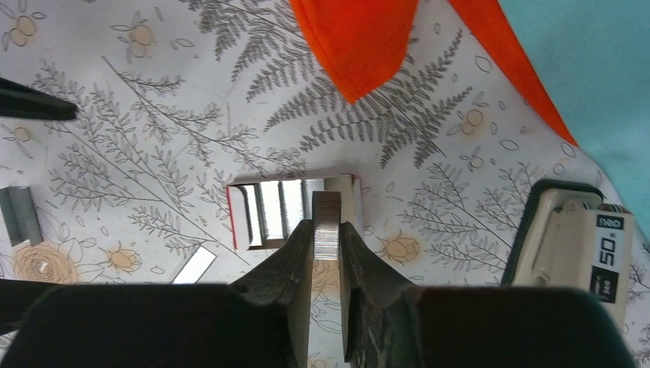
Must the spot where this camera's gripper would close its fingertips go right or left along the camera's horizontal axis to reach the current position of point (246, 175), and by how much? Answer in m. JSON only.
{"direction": "left", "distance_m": 0.046}

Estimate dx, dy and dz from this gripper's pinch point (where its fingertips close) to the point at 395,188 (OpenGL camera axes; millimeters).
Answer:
(39, 18, -37)

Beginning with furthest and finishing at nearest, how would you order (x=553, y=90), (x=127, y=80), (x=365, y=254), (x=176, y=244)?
1. (x=176, y=244)
2. (x=127, y=80)
3. (x=553, y=90)
4. (x=365, y=254)

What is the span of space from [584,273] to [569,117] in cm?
7.2

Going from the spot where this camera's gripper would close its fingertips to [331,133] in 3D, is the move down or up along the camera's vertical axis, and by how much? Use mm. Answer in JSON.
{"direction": "up", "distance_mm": 48}

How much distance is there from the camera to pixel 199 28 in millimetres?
167

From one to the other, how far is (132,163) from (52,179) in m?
0.052

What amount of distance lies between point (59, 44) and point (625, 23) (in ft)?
0.867

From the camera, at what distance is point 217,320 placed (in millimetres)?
32

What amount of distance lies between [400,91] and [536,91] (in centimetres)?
6.6

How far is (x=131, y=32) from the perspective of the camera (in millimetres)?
169

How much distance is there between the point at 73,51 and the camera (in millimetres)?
173

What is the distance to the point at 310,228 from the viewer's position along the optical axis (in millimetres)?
132

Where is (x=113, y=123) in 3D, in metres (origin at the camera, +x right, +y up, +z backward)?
(-0.119, 0.036, -0.183)

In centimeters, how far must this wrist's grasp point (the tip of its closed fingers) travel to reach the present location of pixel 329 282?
6.9

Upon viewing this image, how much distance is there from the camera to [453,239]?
194 millimetres

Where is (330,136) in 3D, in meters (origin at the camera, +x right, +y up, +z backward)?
(0.001, 0.028, -0.180)

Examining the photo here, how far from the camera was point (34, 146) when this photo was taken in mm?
188

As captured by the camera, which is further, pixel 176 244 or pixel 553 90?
pixel 176 244

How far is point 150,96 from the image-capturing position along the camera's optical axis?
178 millimetres

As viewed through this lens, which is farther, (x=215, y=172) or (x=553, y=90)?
(x=215, y=172)

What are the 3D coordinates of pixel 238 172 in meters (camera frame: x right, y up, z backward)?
(-0.051, 0.009, -0.188)

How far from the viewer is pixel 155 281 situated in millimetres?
211

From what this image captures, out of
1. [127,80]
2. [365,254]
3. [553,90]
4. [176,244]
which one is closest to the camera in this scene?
[365,254]

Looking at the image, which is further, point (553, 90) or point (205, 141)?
point (205, 141)

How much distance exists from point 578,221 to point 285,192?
0.146 metres

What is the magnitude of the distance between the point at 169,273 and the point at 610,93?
0.830ft
